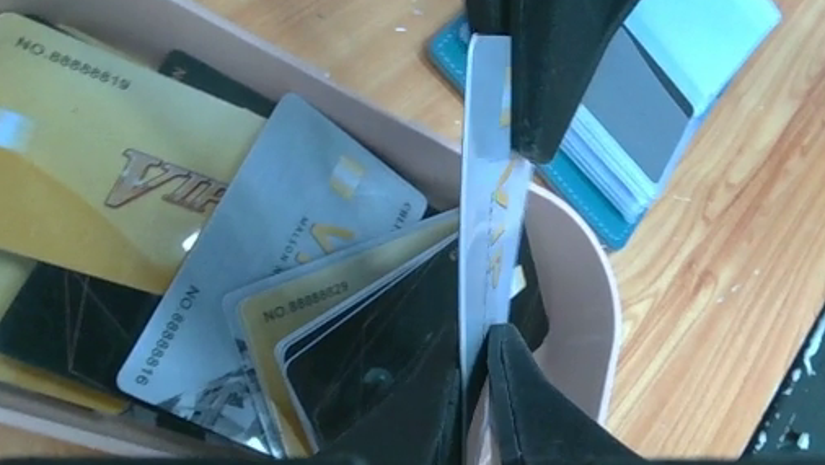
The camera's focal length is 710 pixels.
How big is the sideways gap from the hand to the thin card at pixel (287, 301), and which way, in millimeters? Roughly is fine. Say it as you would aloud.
fifty millimetres left
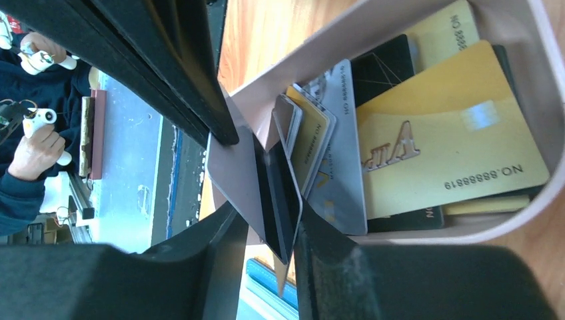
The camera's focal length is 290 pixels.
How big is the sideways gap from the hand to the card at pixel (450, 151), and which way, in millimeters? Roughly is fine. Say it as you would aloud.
seventy-two millimetres right
